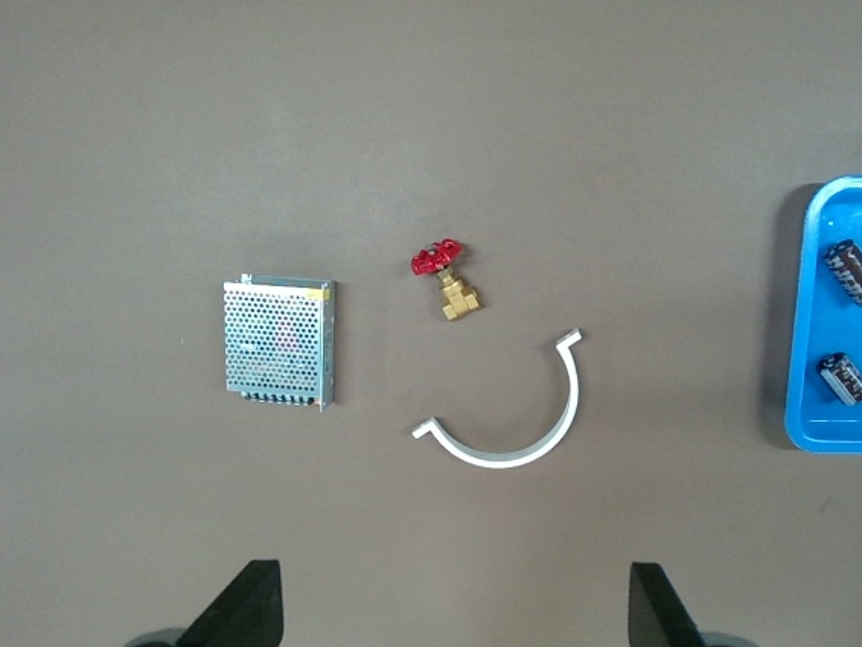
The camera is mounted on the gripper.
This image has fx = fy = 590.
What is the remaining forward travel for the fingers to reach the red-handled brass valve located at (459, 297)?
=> 419mm.
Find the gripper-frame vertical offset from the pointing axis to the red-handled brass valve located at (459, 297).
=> Up 98mm.
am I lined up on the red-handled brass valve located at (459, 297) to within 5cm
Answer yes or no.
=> No.
